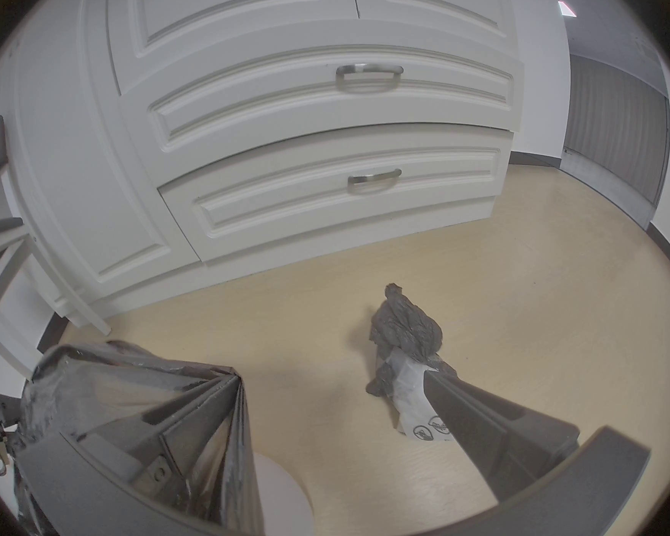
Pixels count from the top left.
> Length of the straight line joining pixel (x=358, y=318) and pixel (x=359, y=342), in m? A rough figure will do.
0.05 meters
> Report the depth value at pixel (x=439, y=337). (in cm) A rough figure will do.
20 centimeters
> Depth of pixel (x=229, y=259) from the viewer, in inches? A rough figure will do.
16 inches
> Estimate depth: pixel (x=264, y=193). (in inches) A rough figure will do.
13 inches
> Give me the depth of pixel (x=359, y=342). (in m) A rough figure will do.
0.30 meters
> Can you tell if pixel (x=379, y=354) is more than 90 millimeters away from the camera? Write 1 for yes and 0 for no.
1
